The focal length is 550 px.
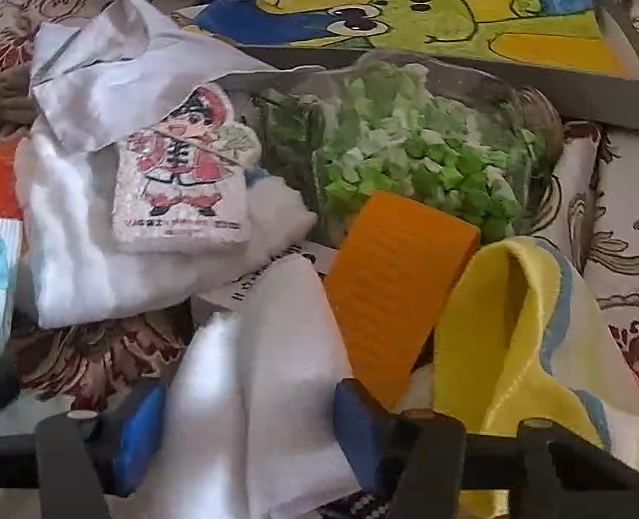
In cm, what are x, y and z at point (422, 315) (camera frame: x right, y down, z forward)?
(3.4, 1.8, 17.8)

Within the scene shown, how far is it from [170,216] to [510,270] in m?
0.12

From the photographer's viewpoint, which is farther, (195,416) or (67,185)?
(67,185)

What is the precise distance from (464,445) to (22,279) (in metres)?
0.19

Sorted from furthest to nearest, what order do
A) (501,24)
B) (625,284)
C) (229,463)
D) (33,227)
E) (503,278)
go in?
(501,24), (625,284), (33,227), (503,278), (229,463)

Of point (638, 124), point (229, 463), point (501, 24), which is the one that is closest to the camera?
point (229, 463)

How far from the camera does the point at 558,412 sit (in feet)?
0.49

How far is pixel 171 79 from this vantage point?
238 mm

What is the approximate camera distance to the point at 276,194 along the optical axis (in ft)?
0.75

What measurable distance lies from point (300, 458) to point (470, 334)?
0.250ft

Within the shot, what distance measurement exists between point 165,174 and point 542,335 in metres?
0.15

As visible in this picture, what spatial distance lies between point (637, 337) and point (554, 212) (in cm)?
7.7

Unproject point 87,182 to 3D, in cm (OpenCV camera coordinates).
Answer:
(-9.5, -3.2, 21.1)

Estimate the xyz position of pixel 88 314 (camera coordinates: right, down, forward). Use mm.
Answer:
(-87, 21, 196)

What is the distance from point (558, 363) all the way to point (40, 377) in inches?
7.79

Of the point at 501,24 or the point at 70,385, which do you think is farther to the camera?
the point at 501,24

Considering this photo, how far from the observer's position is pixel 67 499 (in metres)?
0.06

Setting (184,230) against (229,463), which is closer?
(229,463)

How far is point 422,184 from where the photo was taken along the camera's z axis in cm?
24.7

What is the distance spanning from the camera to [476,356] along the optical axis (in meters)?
0.17

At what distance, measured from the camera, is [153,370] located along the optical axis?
8.40 inches

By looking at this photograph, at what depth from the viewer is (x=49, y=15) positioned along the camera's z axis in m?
0.47

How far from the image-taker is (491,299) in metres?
0.17
